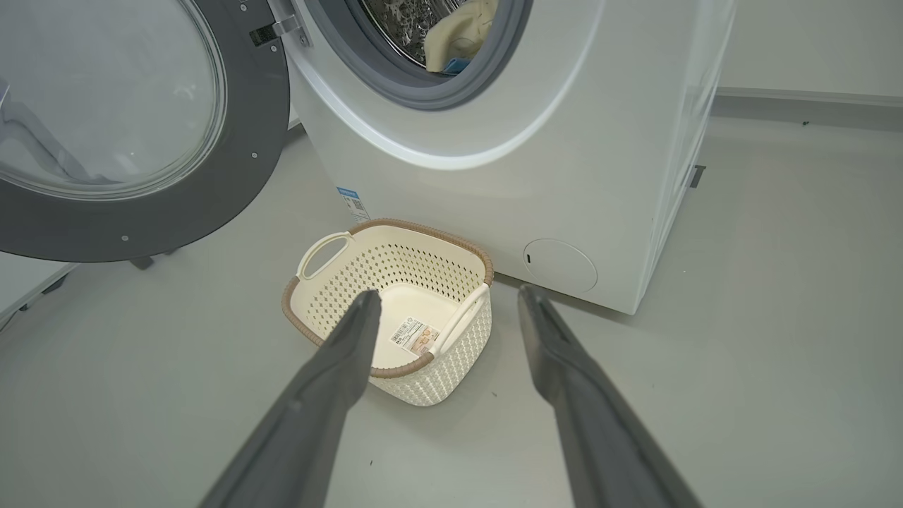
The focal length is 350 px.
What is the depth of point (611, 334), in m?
0.534
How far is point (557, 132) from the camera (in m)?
0.369
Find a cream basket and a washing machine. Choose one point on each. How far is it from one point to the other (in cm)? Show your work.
Cream basket: pixel (463, 339), depth ≈ 45.2 cm
Washing machine: pixel (565, 141), depth ≈ 37.3 cm
Difference in the image plane ≈ 25.2 cm
Depth difference = 45.2 − 37.3 = 7.9 cm
Total distance = √(difference in the image plane² + depth difference²) = √(25.2² + 7.9²) = 26.4 cm
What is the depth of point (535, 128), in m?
0.384
